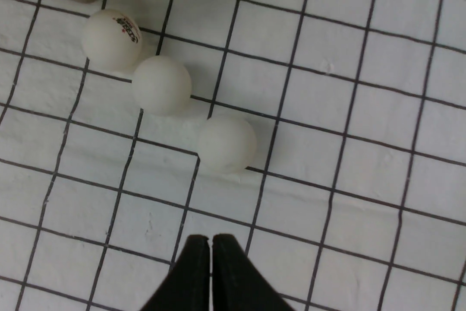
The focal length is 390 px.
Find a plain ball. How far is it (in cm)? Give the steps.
Pixel: (227, 139)
Edge pixels: (198, 140), (256, 150)
Apparent span = sqrt((256 - 198)**2 + (150 - 140)**2) = 59 px
Actual span ~ 3.9 cm
Depth = focal length * actual span / apparent span = 390 * 3.9 / 59 = 25.8 cm
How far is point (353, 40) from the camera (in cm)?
29.1
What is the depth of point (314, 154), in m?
0.280
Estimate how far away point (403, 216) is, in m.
0.274
